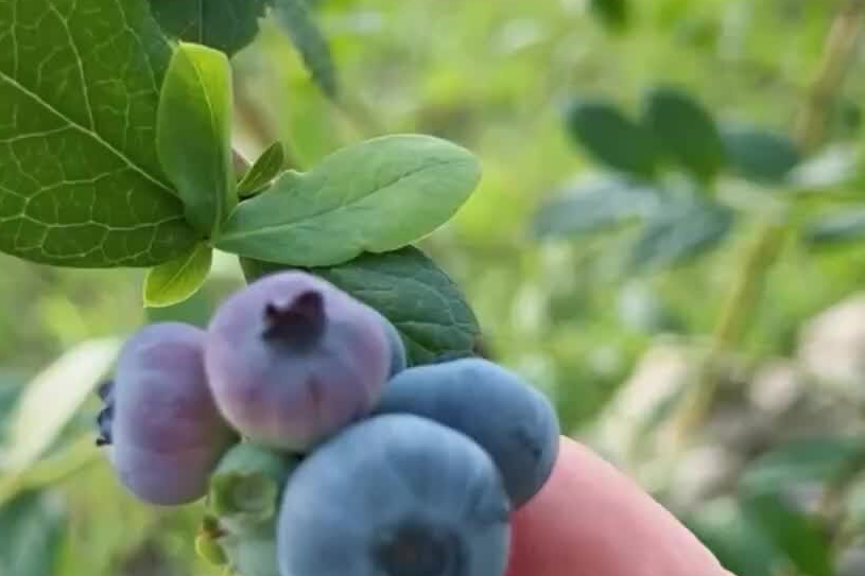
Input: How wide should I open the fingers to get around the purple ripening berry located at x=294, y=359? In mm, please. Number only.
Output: 13
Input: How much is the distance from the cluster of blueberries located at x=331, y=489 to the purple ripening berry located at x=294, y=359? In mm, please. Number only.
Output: 10
